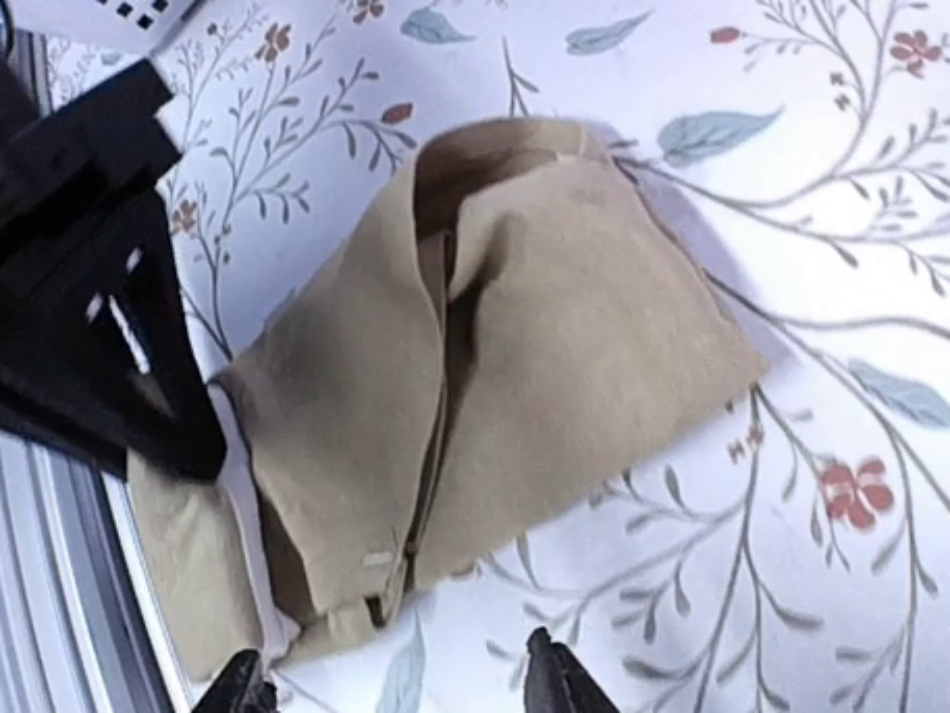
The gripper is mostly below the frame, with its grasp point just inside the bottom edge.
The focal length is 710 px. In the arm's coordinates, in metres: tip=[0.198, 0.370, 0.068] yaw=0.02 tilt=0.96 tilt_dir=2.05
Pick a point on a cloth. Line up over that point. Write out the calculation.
Cloth: at (508, 339)
Spot straight below the gripper: (552, 639)
Error right in the picture ≈ -0.001 m
Error up in the picture ≈ 0.066 m
Picture right, in the arm's axes = (cos(yaw), sin(yaw)) = (cos(0.02), sin(0.02)) = (1.000, 0.020)
Picture up, in the arm's axes = (-sin(yaw), cos(yaw)) = (-0.020, 1.000)
Move = error right × picture right + error up × picture up = -0.001 × (1.000, 0.020) + 0.066 × (-0.020, 1.000) = (-0.002, 0.066) m
Goal = tip + move = (0.198, 0.370) + (-0.002, 0.066) = (0.196, 0.436) m
Length of the move = √((-0.002)² + 0.066²) = 0.066 m
Lined up to begin with (within 0.02 m)? 0.066 ≥ 0.02, so no
